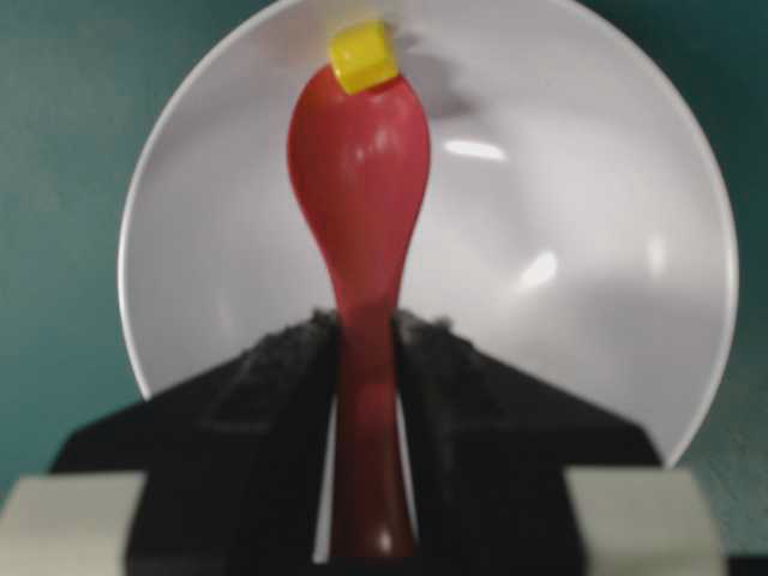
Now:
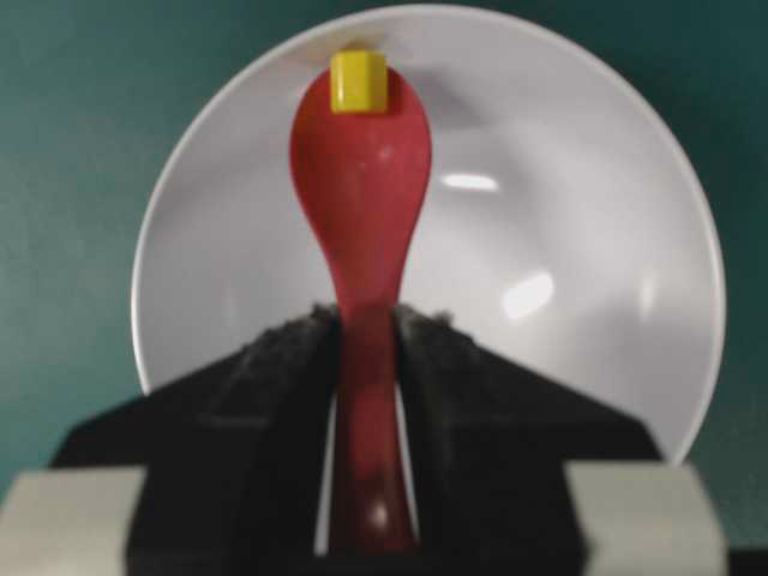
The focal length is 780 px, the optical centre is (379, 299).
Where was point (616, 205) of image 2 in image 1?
[626, 179]
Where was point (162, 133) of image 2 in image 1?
[142, 84]
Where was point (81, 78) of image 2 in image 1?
[50, 21]
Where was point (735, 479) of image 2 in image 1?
[726, 441]
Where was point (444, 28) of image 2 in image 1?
out of view
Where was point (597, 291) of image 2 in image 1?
[601, 263]
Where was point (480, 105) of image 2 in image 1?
[486, 66]
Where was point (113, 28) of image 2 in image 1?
out of view
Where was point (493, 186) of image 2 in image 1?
[497, 151]
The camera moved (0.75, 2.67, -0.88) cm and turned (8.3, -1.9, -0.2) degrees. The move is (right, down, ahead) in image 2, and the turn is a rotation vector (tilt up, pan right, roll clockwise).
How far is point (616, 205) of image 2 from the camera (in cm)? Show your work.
Same point in image 1: (626, 179)
Lens distortion: small
Corrected for the turn = (626, 179) rotated by (-8.3, 1.9, 0.2) degrees = (652, 293)
Parallax in y = 293 - 205 = 88 px
Pixels from centre = 293 - 299 = -6 px
Depth = (focal length · move down - pixels from centre · move ahead) / parallax = (780 · 2.67 - (-6) · (-0.88)) / 88 = (2082.6 - 5.28) / 88 = 2077.32 / 88 = 23.6 cm
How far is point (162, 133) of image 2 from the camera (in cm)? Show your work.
Same point in image 1: (142, 84)
Lens distortion: small
Corrected for the turn = (142, 84) rotated by (-8.3, 1.9, 0.2) degrees = (177, 202)
Parallax in y = 202 - 133 = 69 px
Pixels from centre = 202 - 299 = -97 px
Depth = (focal length · move down - pixels from centre · move ahead) / parallax = (780 · 2.67 - (-97) · (-0.88)) / 69 = (2082.6 - 85.36) / 69 = 1997.24 / 69 = 28.9 cm
